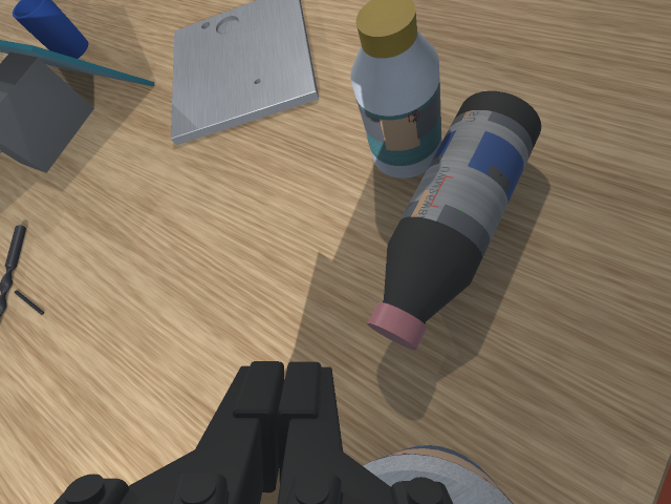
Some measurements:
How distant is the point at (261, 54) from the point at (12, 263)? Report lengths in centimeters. 28.5 centimetres
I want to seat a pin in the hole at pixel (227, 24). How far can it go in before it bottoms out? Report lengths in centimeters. 0.3 centimetres
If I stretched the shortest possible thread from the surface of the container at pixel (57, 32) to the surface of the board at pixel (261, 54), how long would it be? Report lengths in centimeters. 12.6 centimetres
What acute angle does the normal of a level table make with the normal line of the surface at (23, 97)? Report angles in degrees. 90°
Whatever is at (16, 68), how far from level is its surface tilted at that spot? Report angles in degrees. 0°
